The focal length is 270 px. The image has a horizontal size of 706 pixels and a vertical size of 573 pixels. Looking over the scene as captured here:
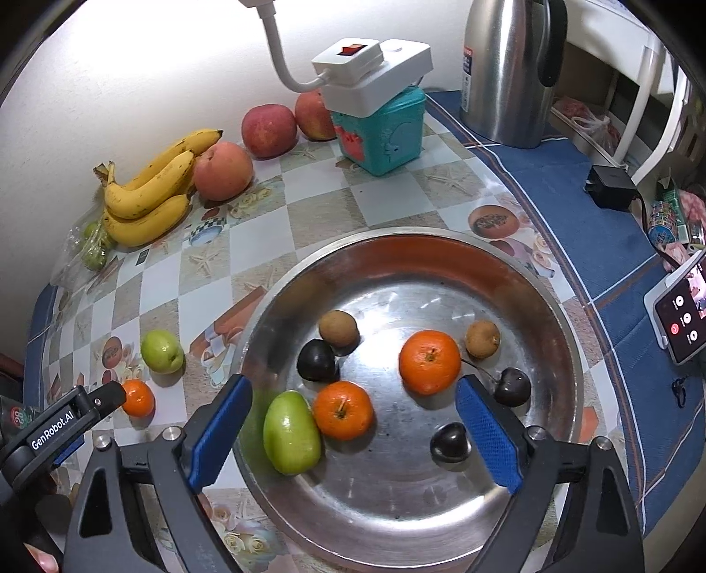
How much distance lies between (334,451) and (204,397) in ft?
0.386

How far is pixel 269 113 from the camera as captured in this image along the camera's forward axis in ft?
0.857

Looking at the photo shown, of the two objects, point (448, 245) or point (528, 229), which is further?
point (528, 229)

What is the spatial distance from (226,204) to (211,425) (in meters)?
0.281

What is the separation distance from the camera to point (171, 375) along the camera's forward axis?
206 mm

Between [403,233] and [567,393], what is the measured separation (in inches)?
6.38

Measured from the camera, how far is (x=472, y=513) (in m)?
0.126

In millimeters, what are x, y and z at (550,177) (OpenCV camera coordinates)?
(238, -150, 232)

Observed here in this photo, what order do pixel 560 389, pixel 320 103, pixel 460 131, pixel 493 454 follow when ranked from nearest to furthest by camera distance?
pixel 493 454
pixel 560 389
pixel 320 103
pixel 460 131

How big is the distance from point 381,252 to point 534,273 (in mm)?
134

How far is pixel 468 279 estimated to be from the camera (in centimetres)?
18.7

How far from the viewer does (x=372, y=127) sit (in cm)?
20.1

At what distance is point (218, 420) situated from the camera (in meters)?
0.079

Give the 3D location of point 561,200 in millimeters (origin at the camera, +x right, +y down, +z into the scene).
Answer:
(233, -115, 217)

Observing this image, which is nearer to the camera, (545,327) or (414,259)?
(545,327)

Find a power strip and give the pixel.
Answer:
(371,66)

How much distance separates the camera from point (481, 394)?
0.296 feet

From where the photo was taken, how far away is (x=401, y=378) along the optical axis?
0.180 metres
